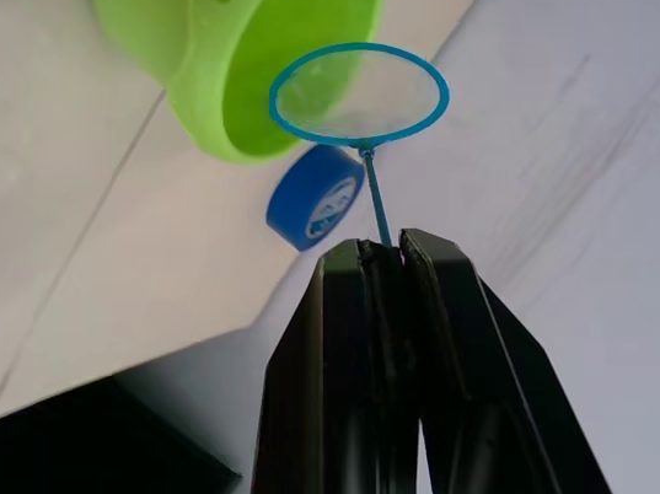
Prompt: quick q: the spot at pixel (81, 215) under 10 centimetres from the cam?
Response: nope

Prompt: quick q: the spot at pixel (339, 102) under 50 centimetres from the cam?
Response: yep

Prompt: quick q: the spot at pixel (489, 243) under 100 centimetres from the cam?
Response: yep

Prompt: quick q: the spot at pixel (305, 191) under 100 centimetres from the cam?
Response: yep

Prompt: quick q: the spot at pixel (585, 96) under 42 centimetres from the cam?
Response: nope

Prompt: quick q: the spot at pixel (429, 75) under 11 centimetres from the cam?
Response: nope

